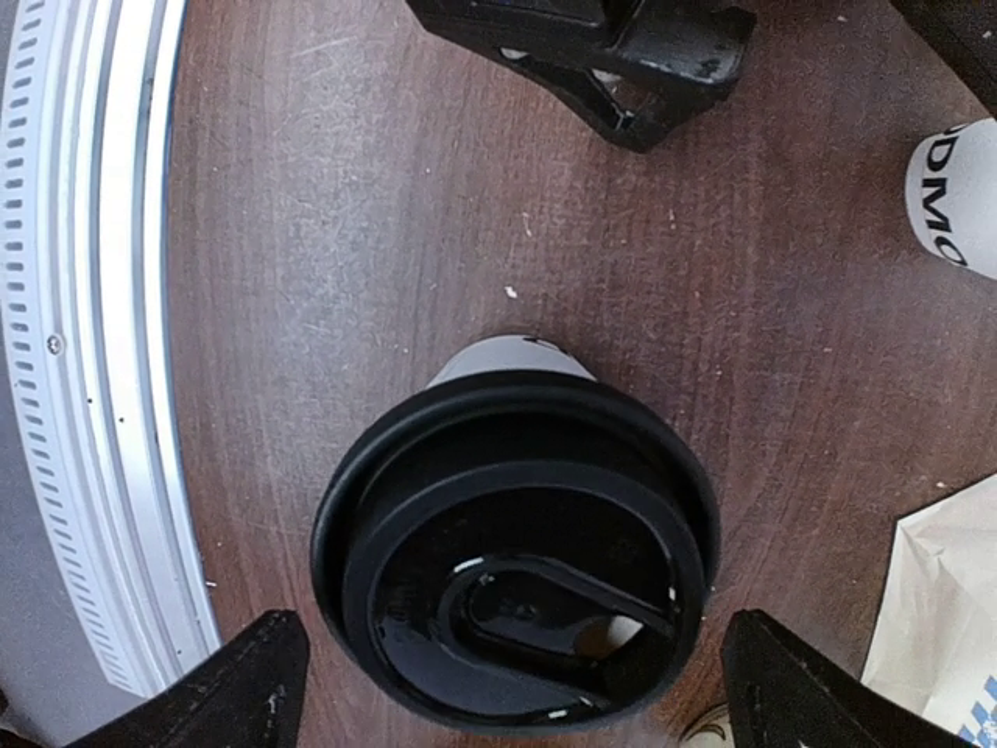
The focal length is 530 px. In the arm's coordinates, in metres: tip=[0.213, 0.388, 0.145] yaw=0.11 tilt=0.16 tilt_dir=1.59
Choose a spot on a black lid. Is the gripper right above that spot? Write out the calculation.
Black lid: pixel (517, 515)
Where the gripper would land: (514, 626)
Error right in the picture ≈ 0.001 m
Error up in the picture ≈ 0.028 m
Picture right, in the arm's axes = (cos(yaw), sin(yaw)) = (cos(0.11), sin(0.11)) = (0.994, 0.110)
Picture up, in the arm's axes = (-sin(yaw), cos(yaw)) = (-0.110, 0.994)
Move = error right * picture right + error up * picture up = 0.001 * (0.994, 0.110) + 0.028 * (-0.110, 0.994) = (-0.002, 0.028) m
Goal = tip + move = (0.213, 0.388) + (-0.002, 0.028) = (0.211, 0.416) m
Distance to move = sqrt((-0.002)^2 + 0.028^2) = 0.028 m
Lined up (within 0.02 m)? 0.028 >= 0.02, so no
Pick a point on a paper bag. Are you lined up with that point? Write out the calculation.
Paper bag: pixel (915, 650)
Where the gripper would land: (514, 626)
Error right in the picture ≈ 0.237 m
Error up in the picture ≈ -0.143 m
Picture right, in the arm's axes = (cos(yaw), sin(yaw)) = (cos(0.11), sin(0.11)) = (0.994, 0.110)
Picture up, in the arm's axes = (-sin(yaw), cos(yaw)) = (-0.110, 0.994)
Move = error right * picture right + error up * picture up = 0.237 * (0.994, 0.110) + (-0.143) * (-0.110, 0.994) = (0.251, -0.116) m
Goal = tip + move = (0.213, 0.388) + (0.251, -0.116) = (0.464, 0.272) m
Distance to move = sqrt(0.251^2 + (-0.116)^2) = 0.277 m
Lined up (within 0.02 m)? 0.277 >= 0.02, so no
